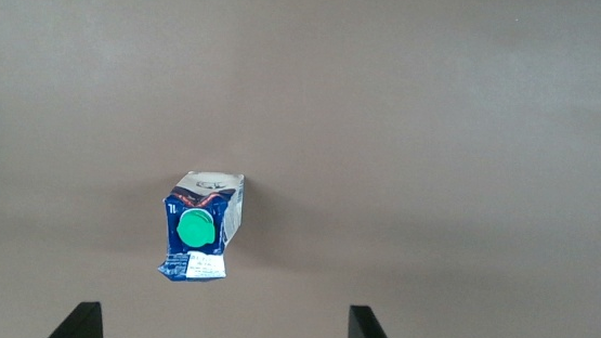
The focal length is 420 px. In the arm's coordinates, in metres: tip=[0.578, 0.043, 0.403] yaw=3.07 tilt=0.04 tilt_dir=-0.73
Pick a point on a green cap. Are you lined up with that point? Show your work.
Green cap: at (195, 226)
Going straight down, the gripper lands at: (257, 180)
Offset right in the picture ~ -0.055 m
Offset up in the picture ~ -0.023 m
Picture right, in the arm's axes = (cos(yaw), sin(yaw)) = (cos(3.07), sin(3.07)) = (-0.997, 0.072)
Picture up, in the arm's axes = (-sin(yaw), cos(yaw)) = (-0.072, -0.997)
Move = offset right * picture right + offset up * picture up = -0.055 * (-0.997, 0.072) + (-0.023) * (-0.072, -0.997) = (0.056, 0.019) m
Target = tip + move = (0.578, 0.043) + (0.056, 0.019) = (0.634, 0.062) m
Distance to move = sqrt(0.056**2 + 0.019**2) = 0.059 m
Lined up (within 0.02 m)? 0.059 >= 0.02, so no
